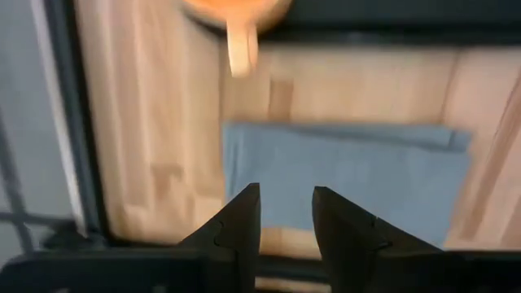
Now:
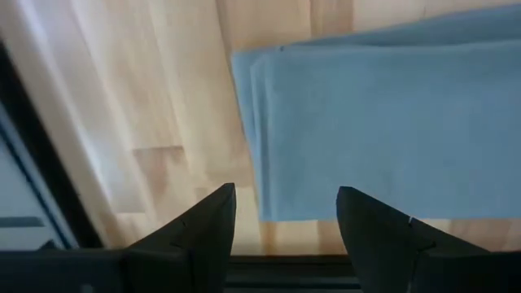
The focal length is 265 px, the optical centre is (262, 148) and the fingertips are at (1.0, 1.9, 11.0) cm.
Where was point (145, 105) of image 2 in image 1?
[165, 134]
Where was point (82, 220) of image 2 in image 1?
[102, 211]
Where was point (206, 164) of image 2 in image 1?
[195, 180]
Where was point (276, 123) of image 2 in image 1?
[242, 164]
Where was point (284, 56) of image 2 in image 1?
[252, 129]
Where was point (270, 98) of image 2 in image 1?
[242, 150]
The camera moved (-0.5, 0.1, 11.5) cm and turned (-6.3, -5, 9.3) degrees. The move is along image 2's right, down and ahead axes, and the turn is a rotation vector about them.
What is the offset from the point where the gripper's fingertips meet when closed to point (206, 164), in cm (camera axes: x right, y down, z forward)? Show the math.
Same point in image 1: (195, 180)
Lens distortion: small
Without the rotation = (195, 180) rotated by (6.3, 5, -9.3) degrees = (223, 159)
Shift in x = 223 − 206 = 17 px
Pixels from centre = 223 − 262 = -39 px
Depth = (focal length × move right − pixels from centre × move ahead) ÷ shift = (265 × (-0.5) − (-39) × 11.5) ÷ 17 = (-132.5 − (-448.5)) ÷ 17 = 316 ÷ 17 = 18.6 cm
Right of the camera = (x − centre x) × depth ÷ focal length = (206 − 262) × 18.6 ÷ 265 = -3.9 cm
Down from the camera = (y − centre y) × depth ÷ focal length = (164 − 148) × 18.6 ÷ 265 = 1.1 cm
Offset = (right, down, depth) − fingertips = (-3.9, 1.1, 18.6) − (1.0, 1.9, 11.0) = (-4.9, -0.8, 7.6) cm
Would the fingertips close on that exact spot? no
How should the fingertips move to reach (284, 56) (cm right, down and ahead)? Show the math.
Same point in image 1: (252, 129)
Lens distortion: small
Without the rotation = (252, 129) rotated by (6.3, 5, -9.3) degrees = (270, 99)
Shift in y = 99 − 56 = 43 px
Pixels from centre = 99 − 148 = -49 px
Depth = (focal length × move down − pixels from centre × move ahead) ÷ shift = (265 × 0.1 − (-49) × 11.5) ÷ 43 = (26.5 − (-563.5)) ÷ 43 = 590 ÷ 43 = 13.7 cm
Right of the camera = (x − centre x) × depth ÷ focal length = (284 − 262) × 13.7 ÷ 265 = 1.1 cm
Down from the camera = (y − centre y) × depth ÷ focal length = (56 − 148) × 13.7 ÷ 265 = -4.8 cm
Offset = (right, down, depth) − fingertips = (1.1, -4.8, 13.7) − (1.0, 1.9, 11.0) = (0.1, -6.7, 2.7) cm
Would the fingertips close on that exact spot? no
